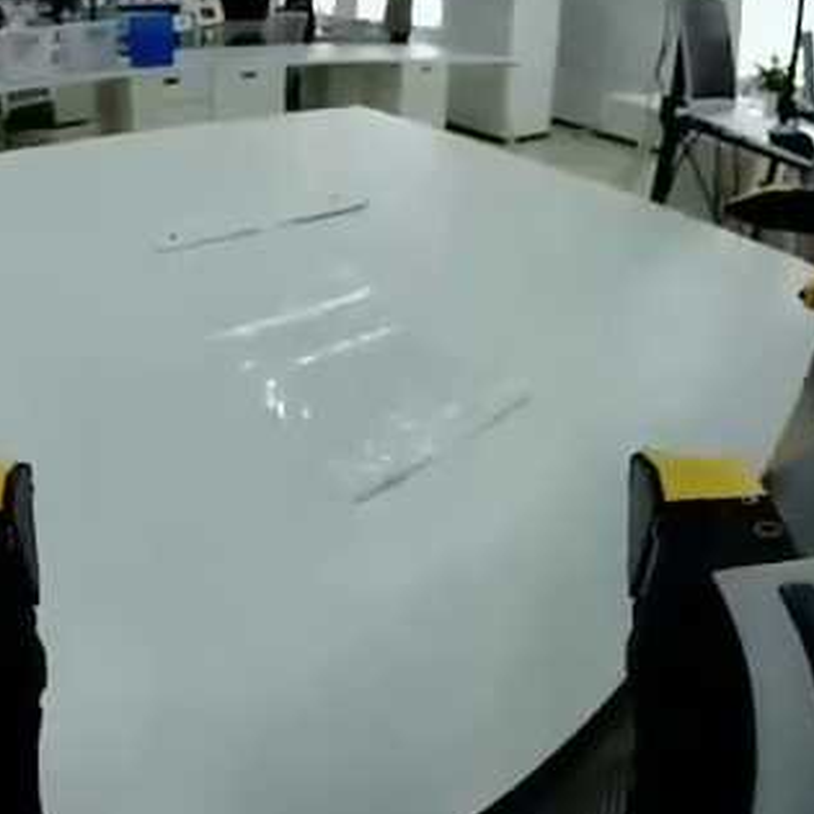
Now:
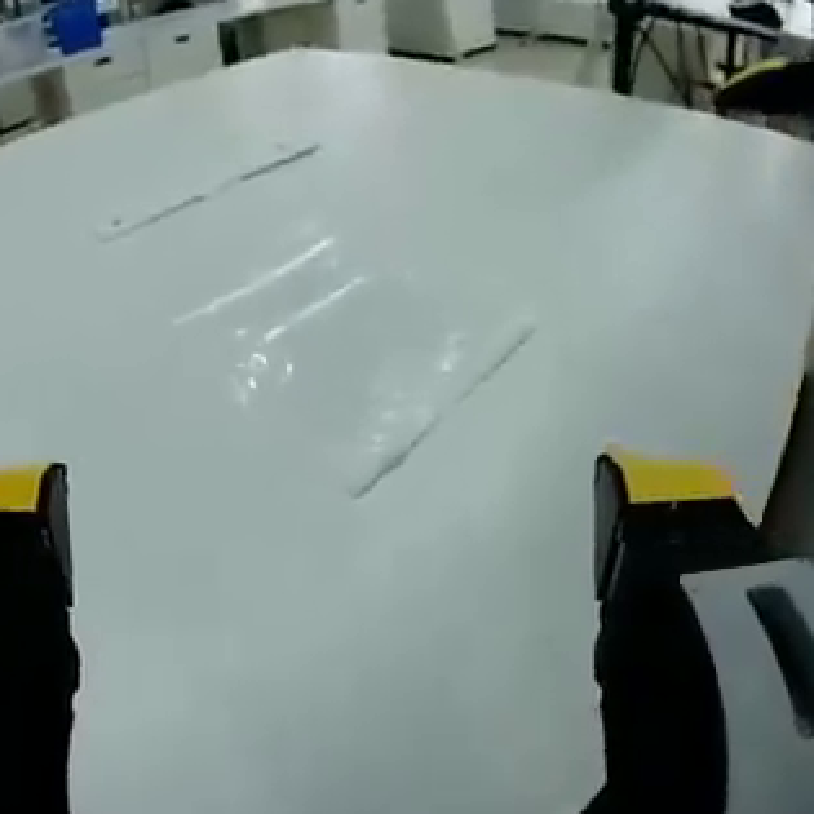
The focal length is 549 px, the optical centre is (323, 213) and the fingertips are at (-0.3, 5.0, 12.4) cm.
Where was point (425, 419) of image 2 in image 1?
[425, 453]
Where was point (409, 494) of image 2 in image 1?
[402, 521]
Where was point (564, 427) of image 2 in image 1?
[545, 487]
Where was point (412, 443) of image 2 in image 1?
[411, 469]
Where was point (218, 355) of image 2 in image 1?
[243, 374]
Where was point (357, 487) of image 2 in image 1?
[356, 496]
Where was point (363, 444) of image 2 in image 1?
[366, 463]
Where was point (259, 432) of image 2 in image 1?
[270, 447]
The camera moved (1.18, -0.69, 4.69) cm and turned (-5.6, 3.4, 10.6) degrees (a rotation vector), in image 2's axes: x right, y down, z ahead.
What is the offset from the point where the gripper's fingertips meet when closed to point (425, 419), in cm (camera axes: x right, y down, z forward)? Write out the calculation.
Match in image 1: (425, 453)
Lens distortion: too large to triangulate
Estimated depth ≈ 29.2 cm
Right of the camera ≈ 5.8 cm
Down from the camera ≈ 11.7 cm
Offset = (right, down, depth) − fingertips = (5.8, 11.7, 29.2) − (-0.3, 5.0, 12.4) = (6.1, 6.7, 16.8) cm
Is that point where the fingertips would close? no
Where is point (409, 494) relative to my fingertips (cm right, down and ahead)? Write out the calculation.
Match in image 1: (402, 521)
Lens distortion: too large to triangulate
Estimated depth ≈ 24.8 cm
Right of the camera ≈ 4.3 cm
Down from the camera ≈ 14.1 cm
Offset = (right, down, depth) − fingertips = (4.3, 14.1, 24.8) − (-0.3, 5.0, 12.4) = (4.6, 9.1, 12.4) cm
Is that point where the fingertips would close? no
